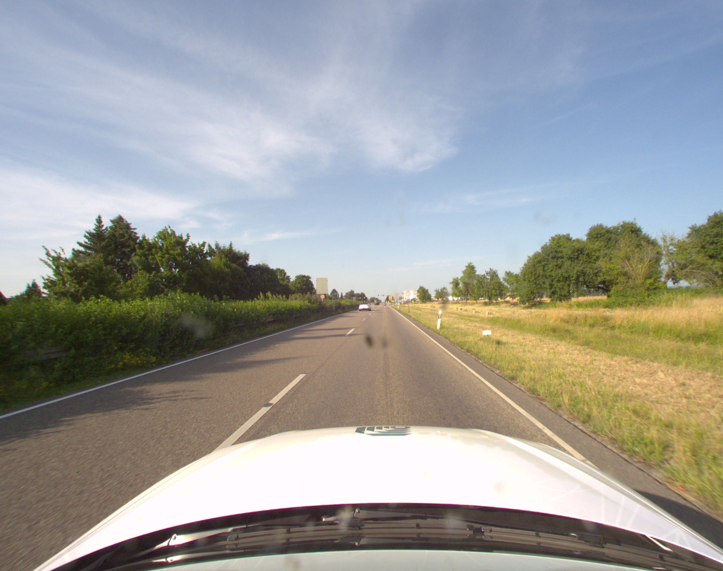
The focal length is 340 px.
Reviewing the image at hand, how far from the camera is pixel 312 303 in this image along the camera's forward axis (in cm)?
3218

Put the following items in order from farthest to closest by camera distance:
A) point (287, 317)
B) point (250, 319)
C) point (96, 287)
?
point (96, 287)
point (287, 317)
point (250, 319)

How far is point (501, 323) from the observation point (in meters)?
20.3

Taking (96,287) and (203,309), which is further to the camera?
(96,287)

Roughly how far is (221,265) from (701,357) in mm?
54787

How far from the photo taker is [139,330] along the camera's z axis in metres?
8.78

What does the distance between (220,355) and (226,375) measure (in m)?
3.18

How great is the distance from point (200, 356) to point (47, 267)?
29.3 m

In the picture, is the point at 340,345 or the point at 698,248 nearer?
the point at 340,345

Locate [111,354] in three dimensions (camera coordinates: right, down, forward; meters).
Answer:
(-5.89, 1.61, 8.17)

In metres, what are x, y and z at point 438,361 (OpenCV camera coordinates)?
(1.93, 1.89, 8.23)

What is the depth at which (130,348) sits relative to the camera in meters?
8.36

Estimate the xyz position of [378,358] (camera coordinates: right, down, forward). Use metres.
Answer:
(0.47, 1.93, 8.79)

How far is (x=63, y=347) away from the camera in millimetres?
7196

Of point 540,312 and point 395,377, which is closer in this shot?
point 395,377

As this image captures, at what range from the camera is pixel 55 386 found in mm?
6327

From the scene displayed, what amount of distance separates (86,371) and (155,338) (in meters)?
2.16

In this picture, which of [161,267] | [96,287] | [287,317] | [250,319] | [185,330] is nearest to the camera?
[185,330]

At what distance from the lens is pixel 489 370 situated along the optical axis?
7.00 meters

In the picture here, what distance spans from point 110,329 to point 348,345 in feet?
21.5

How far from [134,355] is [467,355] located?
8192 mm

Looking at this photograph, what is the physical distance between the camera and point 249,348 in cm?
1154

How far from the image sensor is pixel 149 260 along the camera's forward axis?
44.3 meters
